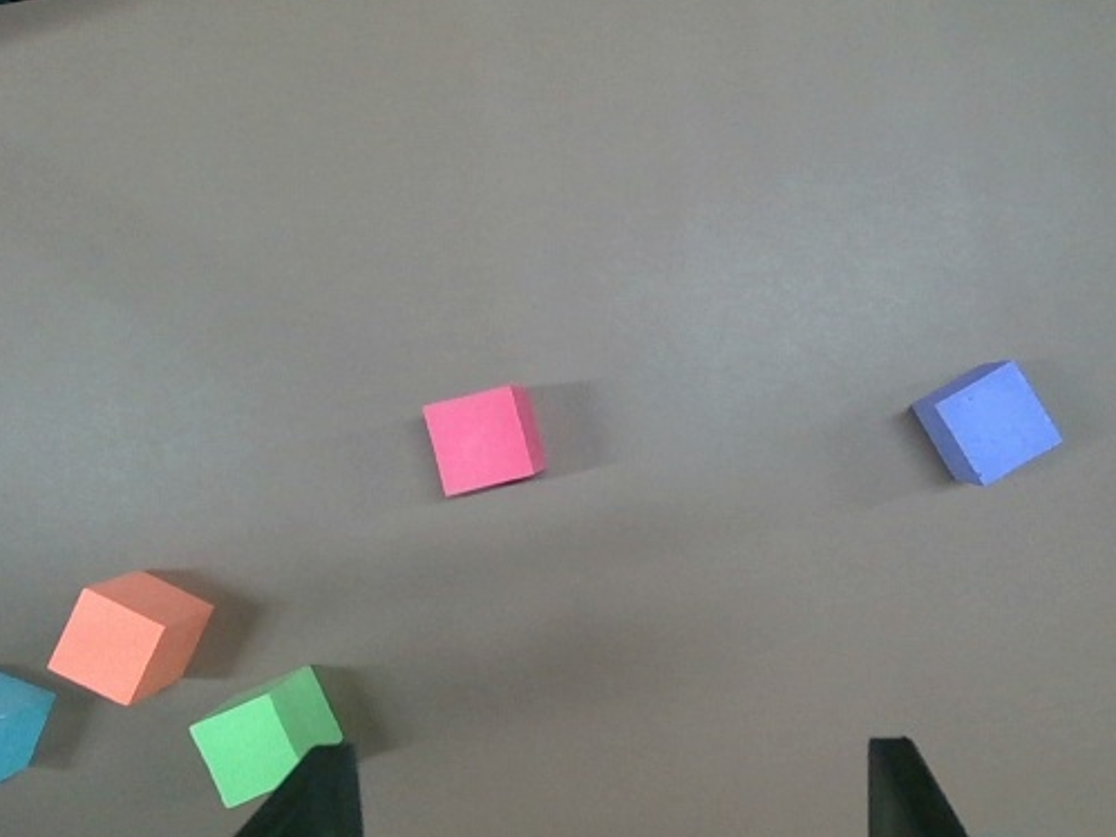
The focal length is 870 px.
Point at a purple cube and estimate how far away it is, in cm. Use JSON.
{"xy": [989, 424], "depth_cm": 54.6}
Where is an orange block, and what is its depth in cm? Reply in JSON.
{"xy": [135, 629], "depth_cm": 55.6}
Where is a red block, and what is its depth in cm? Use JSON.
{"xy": [486, 444], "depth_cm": 54.9}
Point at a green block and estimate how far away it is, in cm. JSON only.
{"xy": [258, 735], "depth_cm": 55.7}
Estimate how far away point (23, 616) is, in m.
0.622
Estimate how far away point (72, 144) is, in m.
0.609
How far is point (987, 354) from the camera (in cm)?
60.3
